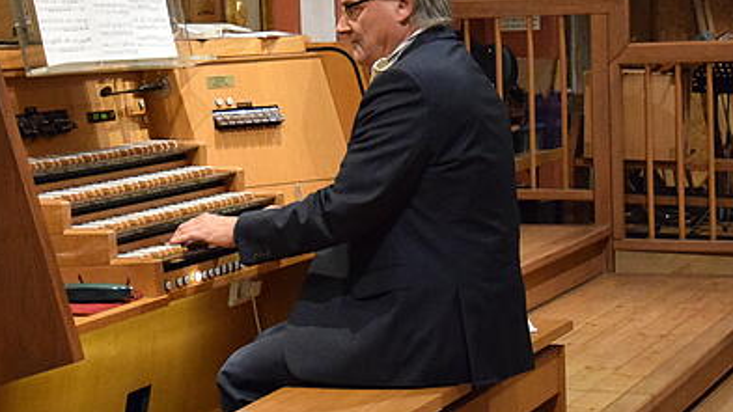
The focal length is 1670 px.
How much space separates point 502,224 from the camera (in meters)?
3.44

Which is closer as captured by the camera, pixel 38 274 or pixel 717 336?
pixel 38 274

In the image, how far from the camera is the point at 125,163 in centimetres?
405

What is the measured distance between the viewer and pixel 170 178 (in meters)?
4.10

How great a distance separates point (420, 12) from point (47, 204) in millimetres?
896

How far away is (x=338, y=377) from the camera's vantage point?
134 inches

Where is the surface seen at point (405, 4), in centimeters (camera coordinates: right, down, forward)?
(8, -42, 346)

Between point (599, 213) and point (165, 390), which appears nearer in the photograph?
point (165, 390)

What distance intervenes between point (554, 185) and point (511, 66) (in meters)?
2.33

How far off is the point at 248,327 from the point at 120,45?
3.80 ft

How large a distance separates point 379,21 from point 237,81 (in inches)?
46.3

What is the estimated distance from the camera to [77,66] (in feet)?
12.5

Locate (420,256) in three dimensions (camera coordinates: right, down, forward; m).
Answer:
(0.11, 0.10, 3.35)

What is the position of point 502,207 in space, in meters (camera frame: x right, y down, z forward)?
(0.28, 0.00, 3.44)

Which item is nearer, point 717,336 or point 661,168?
point 717,336

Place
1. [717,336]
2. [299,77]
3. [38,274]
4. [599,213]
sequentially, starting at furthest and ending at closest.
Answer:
[599,213]
[717,336]
[299,77]
[38,274]

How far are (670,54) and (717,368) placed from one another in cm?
180

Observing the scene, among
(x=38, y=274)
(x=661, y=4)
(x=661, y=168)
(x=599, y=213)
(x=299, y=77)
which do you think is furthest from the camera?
(x=661, y=4)

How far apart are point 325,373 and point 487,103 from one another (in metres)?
0.64

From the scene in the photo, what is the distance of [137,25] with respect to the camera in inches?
161

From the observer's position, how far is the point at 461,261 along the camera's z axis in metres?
3.36

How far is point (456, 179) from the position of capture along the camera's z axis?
3.36 m

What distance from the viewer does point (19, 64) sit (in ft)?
12.4
